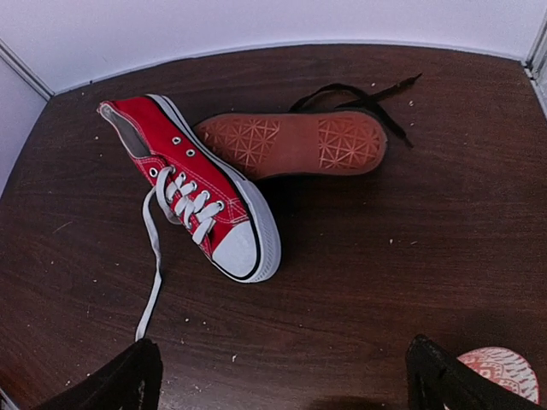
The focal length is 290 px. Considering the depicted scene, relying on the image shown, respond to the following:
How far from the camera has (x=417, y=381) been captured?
8.1cm

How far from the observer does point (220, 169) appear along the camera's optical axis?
25.7 cm

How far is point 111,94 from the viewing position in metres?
0.508

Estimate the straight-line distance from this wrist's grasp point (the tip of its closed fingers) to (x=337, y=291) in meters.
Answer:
0.186

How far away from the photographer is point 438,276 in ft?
0.814

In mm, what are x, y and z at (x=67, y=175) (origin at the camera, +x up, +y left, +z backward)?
(51, 388, -438)

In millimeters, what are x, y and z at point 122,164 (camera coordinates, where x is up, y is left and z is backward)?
(60, 242, -406)

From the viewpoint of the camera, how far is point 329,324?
0.256 meters

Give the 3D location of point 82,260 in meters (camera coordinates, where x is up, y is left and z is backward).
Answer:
(-0.084, 0.285, -0.351)

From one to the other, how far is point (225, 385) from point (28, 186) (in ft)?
1.907

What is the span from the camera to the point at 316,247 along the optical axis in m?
0.289

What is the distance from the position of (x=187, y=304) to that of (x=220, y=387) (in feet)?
0.317

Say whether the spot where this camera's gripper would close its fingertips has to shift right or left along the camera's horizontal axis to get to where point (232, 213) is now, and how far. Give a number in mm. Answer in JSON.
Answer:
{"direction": "left", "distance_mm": 41}

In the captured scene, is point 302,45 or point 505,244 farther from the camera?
point 302,45

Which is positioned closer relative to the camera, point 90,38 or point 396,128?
point 396,128

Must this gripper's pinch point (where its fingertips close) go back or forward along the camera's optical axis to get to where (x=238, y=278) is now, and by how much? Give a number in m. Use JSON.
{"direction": "forward", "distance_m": 0.167}

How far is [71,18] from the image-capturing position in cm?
40.8

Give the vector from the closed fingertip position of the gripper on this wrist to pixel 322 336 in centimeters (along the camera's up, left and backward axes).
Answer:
(-7.1, -4.1, -16.0)

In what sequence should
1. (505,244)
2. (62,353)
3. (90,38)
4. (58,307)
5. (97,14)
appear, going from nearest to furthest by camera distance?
(505,244) < (62,353) < (58,307) < (97,14) < (90,38)

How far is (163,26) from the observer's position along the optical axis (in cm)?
43.9

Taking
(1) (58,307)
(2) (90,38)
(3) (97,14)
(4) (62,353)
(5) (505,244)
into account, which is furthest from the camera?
(2) (90,38)

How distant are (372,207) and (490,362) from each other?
191 mm

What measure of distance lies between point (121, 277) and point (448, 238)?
0.383 m

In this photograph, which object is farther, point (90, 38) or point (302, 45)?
point (90, 38)

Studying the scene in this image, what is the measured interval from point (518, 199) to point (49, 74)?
3.350 feet

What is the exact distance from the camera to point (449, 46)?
1.204 ft

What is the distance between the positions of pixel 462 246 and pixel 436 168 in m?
0.093
